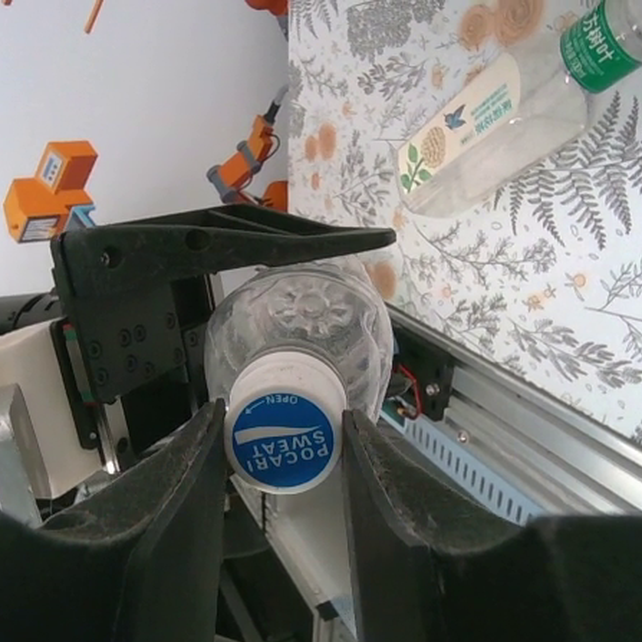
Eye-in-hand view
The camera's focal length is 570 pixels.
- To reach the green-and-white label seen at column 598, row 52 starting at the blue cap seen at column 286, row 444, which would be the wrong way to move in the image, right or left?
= left
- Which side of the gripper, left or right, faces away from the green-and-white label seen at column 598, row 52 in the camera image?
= left
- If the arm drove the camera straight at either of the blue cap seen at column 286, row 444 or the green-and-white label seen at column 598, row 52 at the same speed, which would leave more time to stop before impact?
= the green-and-white label
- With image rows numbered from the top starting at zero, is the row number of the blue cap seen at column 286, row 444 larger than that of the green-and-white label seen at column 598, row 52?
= yes
